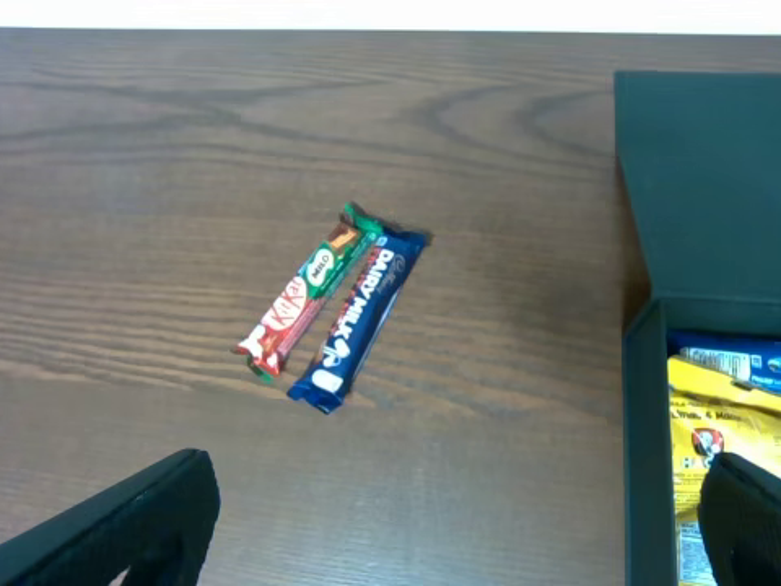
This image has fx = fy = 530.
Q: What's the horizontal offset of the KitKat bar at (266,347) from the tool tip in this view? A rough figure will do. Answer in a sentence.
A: It's 132mm left.
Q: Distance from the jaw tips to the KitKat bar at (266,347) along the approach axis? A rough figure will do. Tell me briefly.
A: Something like 248mm.
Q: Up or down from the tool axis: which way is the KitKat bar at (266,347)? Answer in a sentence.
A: The gripper should go down.
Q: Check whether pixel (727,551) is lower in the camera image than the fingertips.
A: Yes.
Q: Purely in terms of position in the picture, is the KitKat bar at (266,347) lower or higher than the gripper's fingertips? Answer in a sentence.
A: In the picture, the KitKat bar at (266,347) appears higher than the gripper's fingertips.
